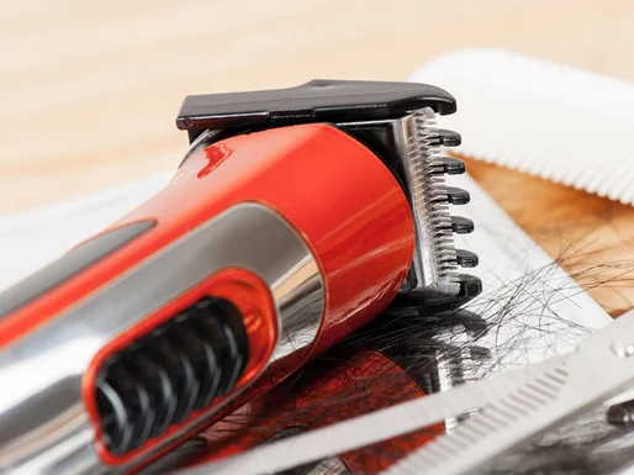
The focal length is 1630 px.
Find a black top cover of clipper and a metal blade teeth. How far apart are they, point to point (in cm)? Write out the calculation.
Black top cover of clipper: at (310, 105), depth ≈ 34.3 cm
Metal blade teeth: at (438, 196), depth ≈ 34.2 cm
Gap across the image ≈ 3.3 cm
Depth gap = 34.3 - 34.2 = 0.1 cm
Straight-line distance = √(gap across the image² + depth gap²) = √(3.3² + 0.1²) = 3.3 cm
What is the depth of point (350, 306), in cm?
33.2
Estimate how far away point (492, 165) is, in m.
0.433
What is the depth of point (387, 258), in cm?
33.6
